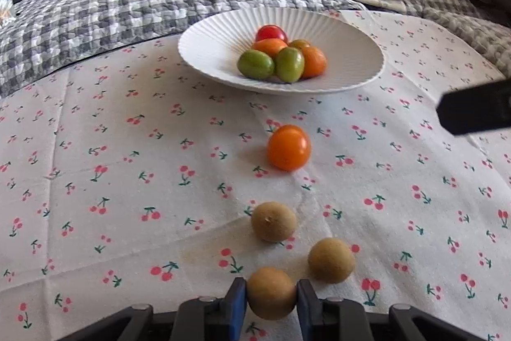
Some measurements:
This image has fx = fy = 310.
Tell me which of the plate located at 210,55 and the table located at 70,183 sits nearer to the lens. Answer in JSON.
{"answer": "table"}

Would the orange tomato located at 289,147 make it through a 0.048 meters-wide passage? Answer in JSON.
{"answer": true}

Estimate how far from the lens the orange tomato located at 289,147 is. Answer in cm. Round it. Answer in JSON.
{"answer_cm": 22}

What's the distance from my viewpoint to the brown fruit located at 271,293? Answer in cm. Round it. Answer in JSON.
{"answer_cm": 14}

